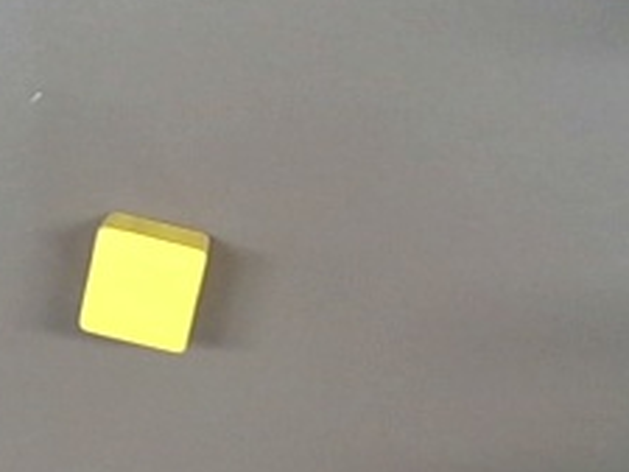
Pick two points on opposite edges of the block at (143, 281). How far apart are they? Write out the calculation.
Real size ~ 4.9 cm
Endpoints: (91, 270), (198, 294)
Size in pixels = sqrt((198 - 91)**2 + (294 - 270)**2) = 110 px
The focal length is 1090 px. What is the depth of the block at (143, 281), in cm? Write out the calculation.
Distance = focal length * real size / size in pixels = 1090 * 4.9 / 110 = 48.6 cm
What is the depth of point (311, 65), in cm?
50.7
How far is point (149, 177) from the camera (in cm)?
52.2
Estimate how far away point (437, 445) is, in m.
0.560
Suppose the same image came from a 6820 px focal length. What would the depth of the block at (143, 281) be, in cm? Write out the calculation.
Distance = focal length * real size / size in pixels = 6820 * 4.9 / 110 = 303.8 cm
